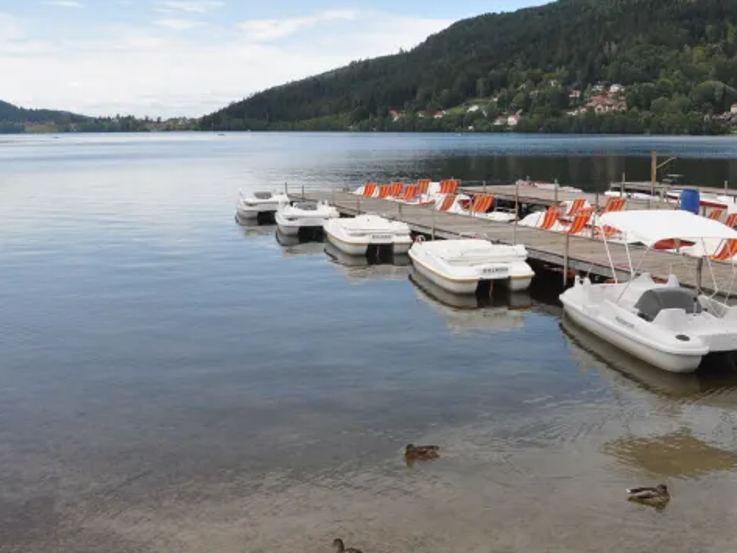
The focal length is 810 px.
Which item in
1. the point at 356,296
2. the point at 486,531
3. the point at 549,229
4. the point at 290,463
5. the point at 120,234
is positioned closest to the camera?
the point at 486,531

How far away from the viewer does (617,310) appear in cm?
1784

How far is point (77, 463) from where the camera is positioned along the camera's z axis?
12810 mm

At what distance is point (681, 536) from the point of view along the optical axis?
9.81 meters

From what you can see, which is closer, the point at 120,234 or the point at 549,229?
the point at 549,229

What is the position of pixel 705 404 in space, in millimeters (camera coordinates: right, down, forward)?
(6207, 2363, 14573)

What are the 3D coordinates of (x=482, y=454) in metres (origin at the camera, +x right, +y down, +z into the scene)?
(1.76, 2.74, 12.48)

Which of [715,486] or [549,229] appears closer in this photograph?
[715,486]

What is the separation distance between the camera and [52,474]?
40.8 feet

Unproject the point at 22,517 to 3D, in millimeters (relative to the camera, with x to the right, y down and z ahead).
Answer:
(-4467, 3124, 11016)

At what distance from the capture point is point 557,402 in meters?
14.8

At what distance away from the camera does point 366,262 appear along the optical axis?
3087 cm

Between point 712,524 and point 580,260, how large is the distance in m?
14.8

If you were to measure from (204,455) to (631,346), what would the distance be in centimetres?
924

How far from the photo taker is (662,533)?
991 centimetres

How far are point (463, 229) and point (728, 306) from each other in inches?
593

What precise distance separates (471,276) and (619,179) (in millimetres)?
54842

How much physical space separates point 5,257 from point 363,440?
25436mm

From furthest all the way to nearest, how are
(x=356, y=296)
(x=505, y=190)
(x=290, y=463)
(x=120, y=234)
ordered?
(x=505, y=190), (x=120, y=234), (x=356, y=296), (x=290, y=463)

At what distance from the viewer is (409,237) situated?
31498 millimetres

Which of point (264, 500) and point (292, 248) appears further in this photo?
point (292, 248)

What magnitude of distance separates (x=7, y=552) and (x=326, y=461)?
4335 mm

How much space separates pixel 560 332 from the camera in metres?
20.1
